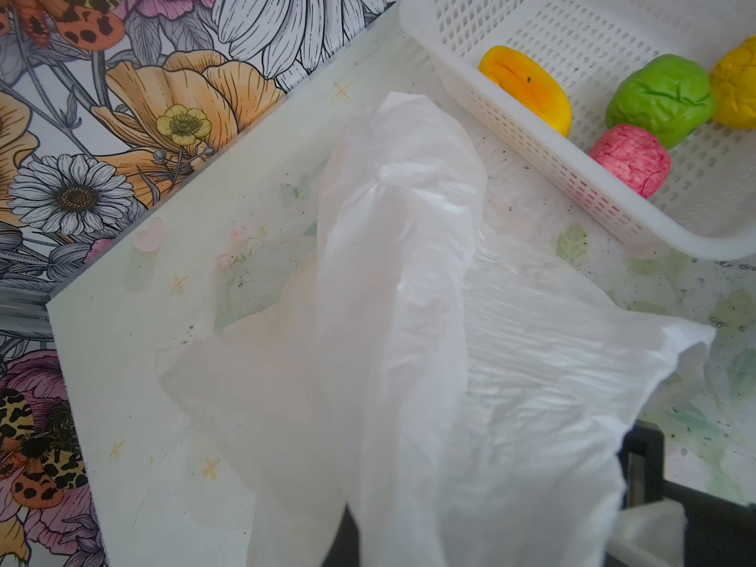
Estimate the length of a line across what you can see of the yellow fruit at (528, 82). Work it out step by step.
Actual size: about 11.3 cm
Endpoints: (488, 51), (572, 116)
Apparent size = sqrt((572 - 488)^2 + (116 - 51)^2) = 106 px
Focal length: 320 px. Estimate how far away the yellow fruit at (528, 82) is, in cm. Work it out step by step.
Depth = focal length * actual size / apparent size = 320 * 11.3 / 106 = 34.1 cm
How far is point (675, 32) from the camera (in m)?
0.34
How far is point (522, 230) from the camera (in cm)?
34.1
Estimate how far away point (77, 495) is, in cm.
41.5
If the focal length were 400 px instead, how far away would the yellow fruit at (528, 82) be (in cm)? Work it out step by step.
Depth = focal length * actual size / apparent size = 400 * 11.3 / 106 = 42.6 cm
